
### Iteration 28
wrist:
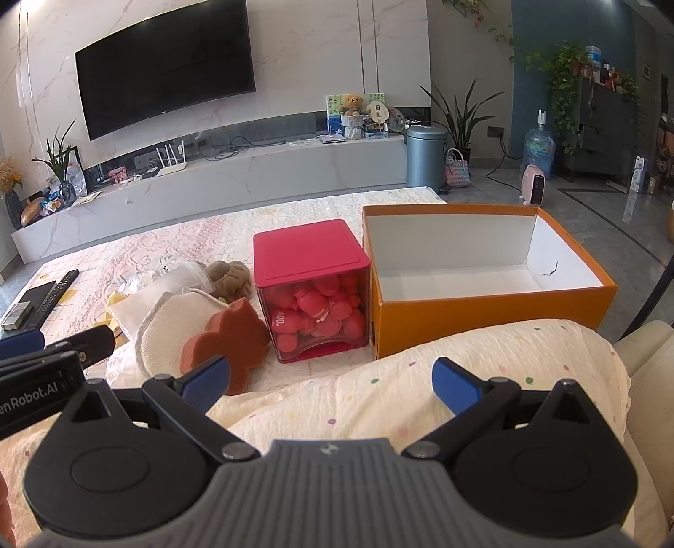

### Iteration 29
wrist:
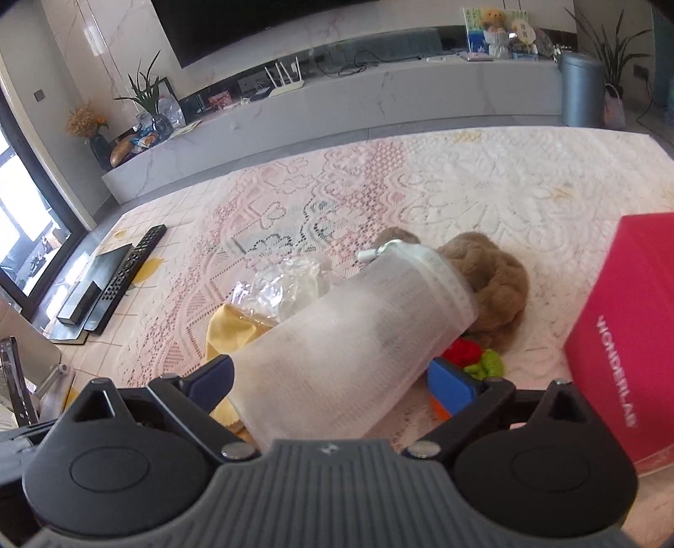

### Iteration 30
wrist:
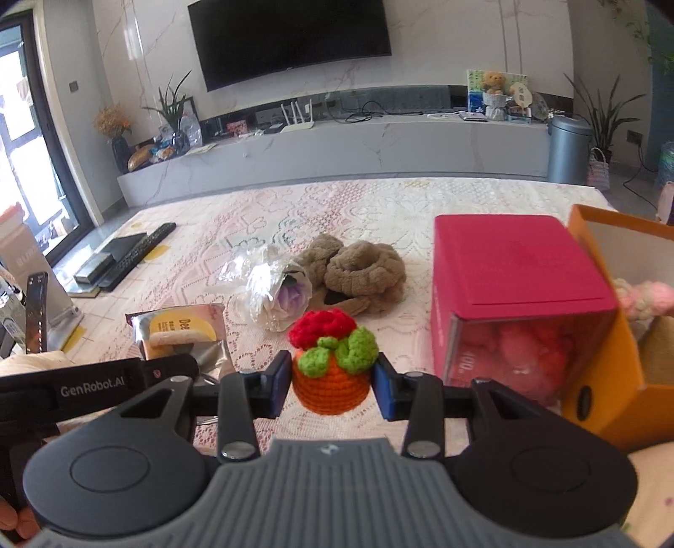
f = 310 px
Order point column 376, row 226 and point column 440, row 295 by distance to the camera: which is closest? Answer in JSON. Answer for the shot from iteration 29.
{"value": "point column 440, row 295"}
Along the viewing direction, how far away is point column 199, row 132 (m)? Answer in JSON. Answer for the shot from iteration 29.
{"value_m": 1.577}
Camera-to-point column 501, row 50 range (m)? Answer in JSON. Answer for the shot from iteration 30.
{"value_m": 1.246}
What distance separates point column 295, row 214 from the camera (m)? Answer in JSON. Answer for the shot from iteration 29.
{"value_m": 0.379}
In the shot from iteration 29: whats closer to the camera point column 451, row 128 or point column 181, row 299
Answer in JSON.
{"value": "point column 181, row 299"}
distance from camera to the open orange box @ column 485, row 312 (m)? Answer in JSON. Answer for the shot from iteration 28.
{"value_m": 0.267}
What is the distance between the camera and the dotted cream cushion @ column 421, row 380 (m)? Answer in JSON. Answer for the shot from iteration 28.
{"value_m": 0.179}
